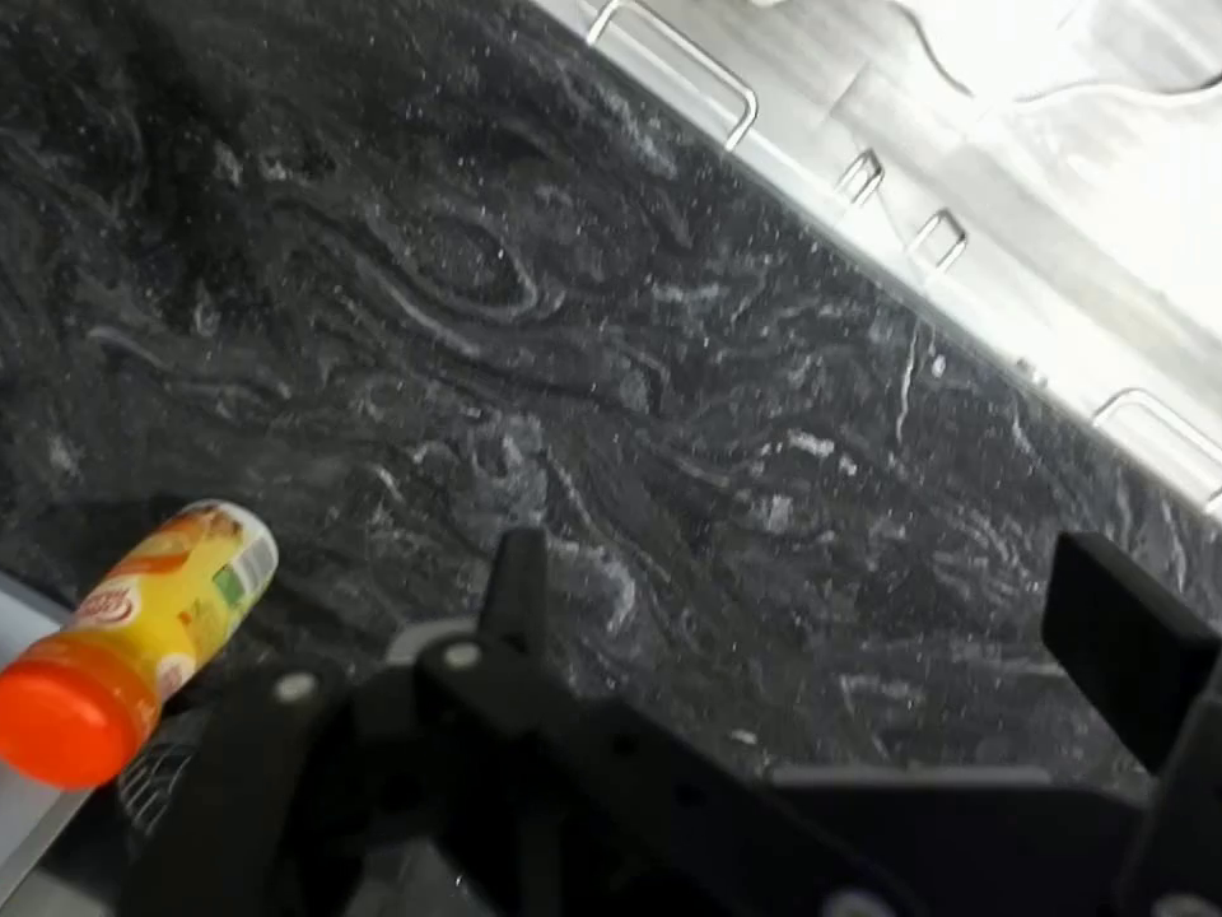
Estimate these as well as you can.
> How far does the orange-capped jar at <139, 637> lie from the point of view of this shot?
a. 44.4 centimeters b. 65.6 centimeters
a.
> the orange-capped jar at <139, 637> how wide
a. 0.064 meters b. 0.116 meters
a.
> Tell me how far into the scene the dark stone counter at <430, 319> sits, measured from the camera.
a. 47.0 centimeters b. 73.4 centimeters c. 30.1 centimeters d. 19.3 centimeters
a.
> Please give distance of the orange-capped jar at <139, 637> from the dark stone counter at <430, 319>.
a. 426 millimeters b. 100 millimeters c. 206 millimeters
c.
